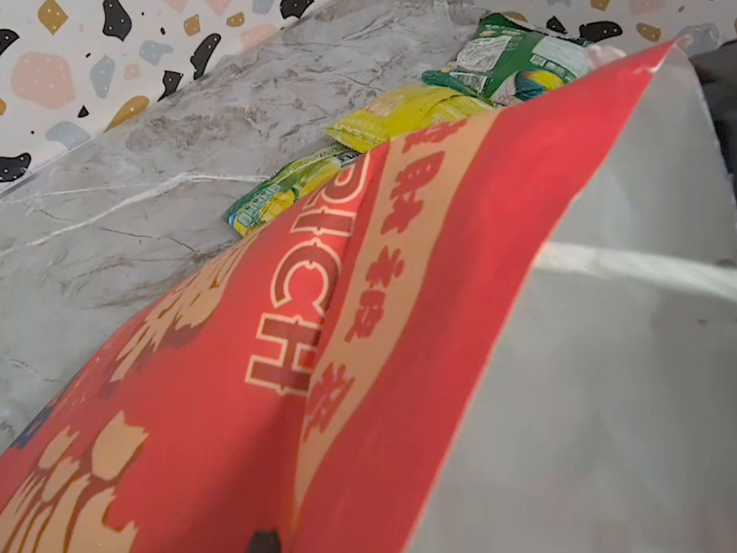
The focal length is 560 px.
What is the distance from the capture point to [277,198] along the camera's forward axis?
0.43m

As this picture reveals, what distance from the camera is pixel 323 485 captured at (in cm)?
9.0

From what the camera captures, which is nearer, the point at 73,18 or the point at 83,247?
the point at 83,247

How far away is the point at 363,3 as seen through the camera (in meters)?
0.70

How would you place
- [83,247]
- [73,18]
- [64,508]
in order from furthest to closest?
1. [73,18]
2. [83,247]
3. [64,508]

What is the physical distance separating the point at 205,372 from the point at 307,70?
525 mm

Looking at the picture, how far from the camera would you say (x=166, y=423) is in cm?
12.6

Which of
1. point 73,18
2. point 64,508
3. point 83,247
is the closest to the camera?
point 64,508

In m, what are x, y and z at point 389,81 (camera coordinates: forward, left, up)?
(0.581, -0.018, 0.189)

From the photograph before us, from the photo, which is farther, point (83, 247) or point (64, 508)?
point (83, 247)

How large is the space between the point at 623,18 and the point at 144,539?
706 mm

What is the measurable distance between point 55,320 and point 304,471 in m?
0.36

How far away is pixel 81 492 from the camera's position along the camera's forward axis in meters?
0.13

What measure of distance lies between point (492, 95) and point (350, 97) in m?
0.14

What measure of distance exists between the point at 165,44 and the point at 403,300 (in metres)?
0.57

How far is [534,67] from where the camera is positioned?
0.52 meters

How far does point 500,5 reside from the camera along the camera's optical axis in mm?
735

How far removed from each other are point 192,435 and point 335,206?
0.06 meters

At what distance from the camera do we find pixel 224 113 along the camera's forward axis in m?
0.55

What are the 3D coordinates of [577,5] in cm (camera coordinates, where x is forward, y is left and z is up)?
(67.7, -23.7, 29.6)

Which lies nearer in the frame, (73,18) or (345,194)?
(345,194)

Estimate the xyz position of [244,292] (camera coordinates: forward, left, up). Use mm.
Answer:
(132, 30, -4)

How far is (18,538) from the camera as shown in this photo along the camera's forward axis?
0.14 meters
